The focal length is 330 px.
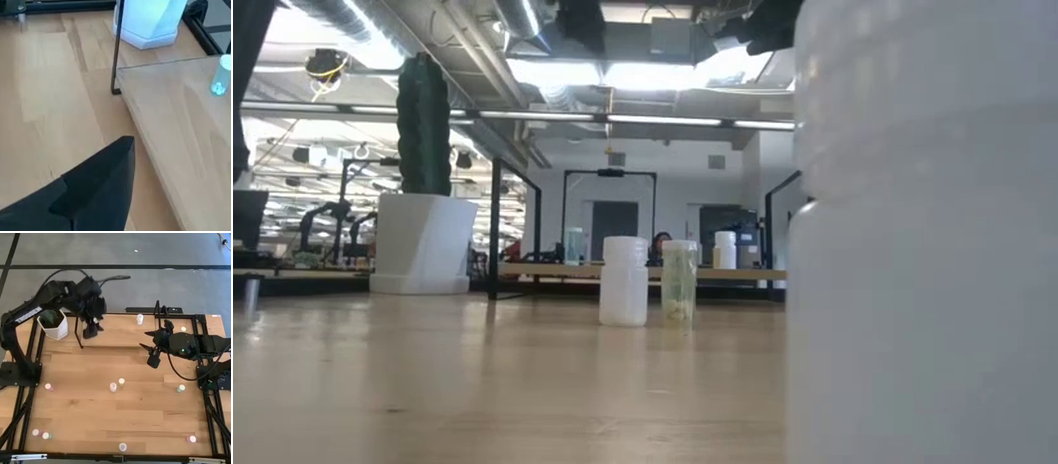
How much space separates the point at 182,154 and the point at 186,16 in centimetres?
37.5

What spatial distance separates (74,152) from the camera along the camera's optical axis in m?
0.445

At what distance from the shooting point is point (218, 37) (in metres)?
2.067

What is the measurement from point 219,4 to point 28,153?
229.0cm

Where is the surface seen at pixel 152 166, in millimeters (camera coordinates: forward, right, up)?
(437, 51, -68)

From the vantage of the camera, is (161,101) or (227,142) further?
(161,101)

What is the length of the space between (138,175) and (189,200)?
0.285 ft

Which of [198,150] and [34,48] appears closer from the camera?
[198,150]

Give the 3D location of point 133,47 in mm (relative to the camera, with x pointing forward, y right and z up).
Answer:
(597, 34, 126)

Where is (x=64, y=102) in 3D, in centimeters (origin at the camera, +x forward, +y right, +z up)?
(50.0, -7.3, 2.0)

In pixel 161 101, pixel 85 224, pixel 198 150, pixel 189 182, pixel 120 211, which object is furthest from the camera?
pixel 161 101

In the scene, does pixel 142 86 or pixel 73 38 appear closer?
pixel 142 86

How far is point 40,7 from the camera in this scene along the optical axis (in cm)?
62.8

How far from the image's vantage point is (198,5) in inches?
26.24

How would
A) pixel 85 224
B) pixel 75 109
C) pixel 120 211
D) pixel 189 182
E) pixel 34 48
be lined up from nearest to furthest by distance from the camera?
pixel 85 224 < pixel 120 211 < pixel 189 182 < pixel 75 109 < pixel 34 48

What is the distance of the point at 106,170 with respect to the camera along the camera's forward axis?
82mm

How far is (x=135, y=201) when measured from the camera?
0.406 m

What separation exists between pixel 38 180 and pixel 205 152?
205 millimetres

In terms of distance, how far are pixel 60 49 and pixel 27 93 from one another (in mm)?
109

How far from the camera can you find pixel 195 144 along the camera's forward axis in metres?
0.411

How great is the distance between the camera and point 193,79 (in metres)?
0.490

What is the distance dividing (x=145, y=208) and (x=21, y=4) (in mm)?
416

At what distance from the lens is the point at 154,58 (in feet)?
1.914
